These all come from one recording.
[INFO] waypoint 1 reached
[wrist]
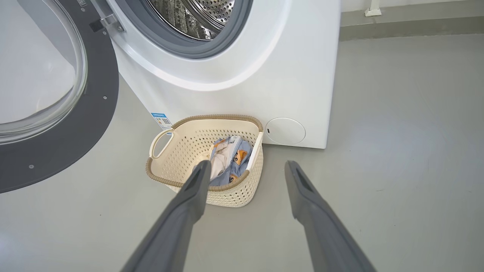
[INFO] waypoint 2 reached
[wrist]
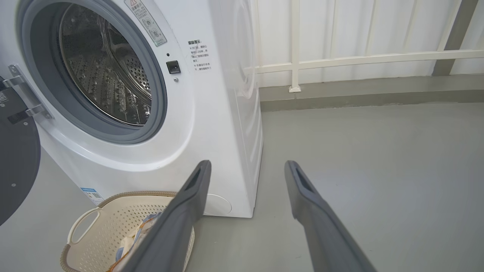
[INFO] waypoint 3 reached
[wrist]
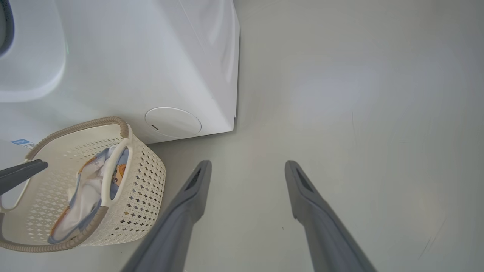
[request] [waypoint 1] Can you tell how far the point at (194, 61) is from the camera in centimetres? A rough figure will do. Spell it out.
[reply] forty-four centimetres
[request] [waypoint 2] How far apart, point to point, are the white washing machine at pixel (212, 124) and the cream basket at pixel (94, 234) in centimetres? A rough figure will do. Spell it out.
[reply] forty-five centimetres
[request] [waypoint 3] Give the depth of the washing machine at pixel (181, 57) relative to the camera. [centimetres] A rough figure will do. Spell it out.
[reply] twenty-three centimetres
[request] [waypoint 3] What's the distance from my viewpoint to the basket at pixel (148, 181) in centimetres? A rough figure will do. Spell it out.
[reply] thirty-three centimetres
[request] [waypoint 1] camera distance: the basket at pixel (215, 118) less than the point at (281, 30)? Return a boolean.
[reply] false
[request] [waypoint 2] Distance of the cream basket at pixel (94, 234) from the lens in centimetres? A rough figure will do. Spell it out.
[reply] forty-eight centimetres
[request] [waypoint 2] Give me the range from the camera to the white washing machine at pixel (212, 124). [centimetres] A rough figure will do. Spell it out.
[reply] thirty-six centimetres
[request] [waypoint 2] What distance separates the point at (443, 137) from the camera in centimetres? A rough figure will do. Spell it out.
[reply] sixty-nine centimetres
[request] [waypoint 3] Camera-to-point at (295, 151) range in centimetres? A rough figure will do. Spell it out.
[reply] thirty-three centimetres
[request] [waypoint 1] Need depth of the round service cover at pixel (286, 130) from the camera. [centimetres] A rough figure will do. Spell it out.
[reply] forty-eight centimetres
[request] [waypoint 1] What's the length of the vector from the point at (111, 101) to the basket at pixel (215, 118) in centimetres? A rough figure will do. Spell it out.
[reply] twenty-six centimetres
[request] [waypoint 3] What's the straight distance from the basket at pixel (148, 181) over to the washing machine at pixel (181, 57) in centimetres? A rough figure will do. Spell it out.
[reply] twenty-two centimetres
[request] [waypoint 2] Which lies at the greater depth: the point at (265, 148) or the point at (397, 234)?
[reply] the point at (265, 148)
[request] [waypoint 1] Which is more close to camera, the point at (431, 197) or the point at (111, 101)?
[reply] the point at (431, 197)
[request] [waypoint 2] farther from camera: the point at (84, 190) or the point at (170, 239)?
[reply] the point at (84, 190)
